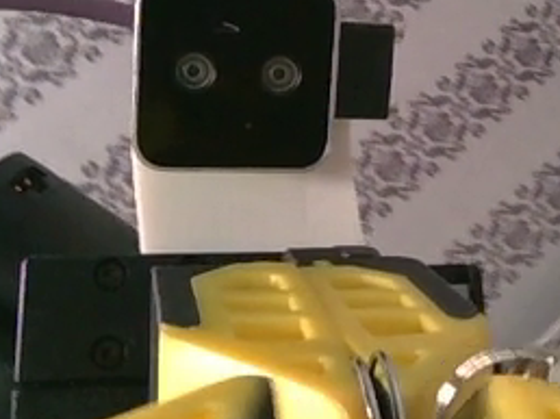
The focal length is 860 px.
The camera sees the spot at (187, 146) at a depth of eighteen centimetres.
The spot at (337, 391) lies at roughly eleven centimetres from the camera.
The distance between the lens and the spot at (456, 70) is eighty centimetres.
In terms of distance to the camera, between the spot at (511, 387) and the spot at (90, 372) the larger belongs to the spot at (90, 372).
The picture puts the spot at (70, 107) at a depth of seventy-four centimetres.
